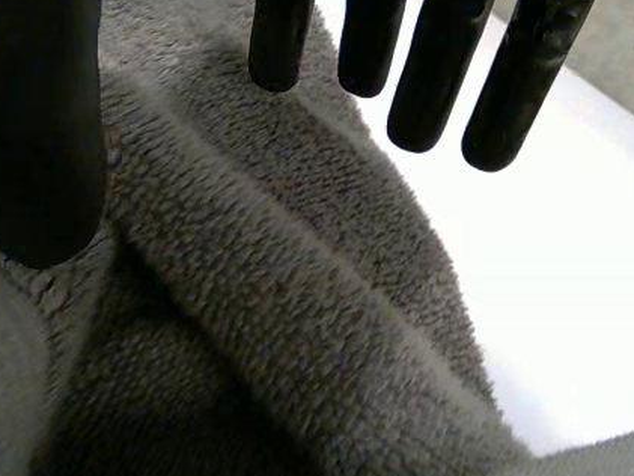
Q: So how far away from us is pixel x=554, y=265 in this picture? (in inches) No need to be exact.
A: 16
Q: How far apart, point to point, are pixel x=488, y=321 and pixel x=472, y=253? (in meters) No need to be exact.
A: 0.04
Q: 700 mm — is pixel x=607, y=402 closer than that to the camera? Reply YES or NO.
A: YES
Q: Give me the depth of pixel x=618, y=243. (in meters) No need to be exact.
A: 0.45
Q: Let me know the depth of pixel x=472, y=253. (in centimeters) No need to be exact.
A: 38
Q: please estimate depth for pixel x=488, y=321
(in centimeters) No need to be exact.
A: 36
